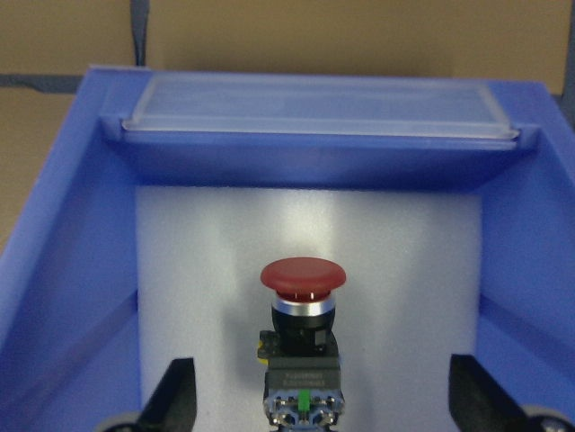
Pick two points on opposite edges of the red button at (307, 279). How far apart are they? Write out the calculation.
Actual span ~ 3.8 cm
Endpoints: (260, 279), (345, 279)
Span in the image = 345 - 260 = 85 px
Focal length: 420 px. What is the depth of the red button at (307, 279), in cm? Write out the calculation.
Depth = focal length * actual span / span in the image = 420 * 3.8 / 85 = 18.8 cm
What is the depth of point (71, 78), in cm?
22.8
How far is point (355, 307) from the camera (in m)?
0.214
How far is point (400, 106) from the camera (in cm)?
17.5
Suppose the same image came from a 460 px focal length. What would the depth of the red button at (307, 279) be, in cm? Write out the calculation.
Depth = focal length * actual span / span in the image = 460 * 3.8 / 85 = 20.6 cm
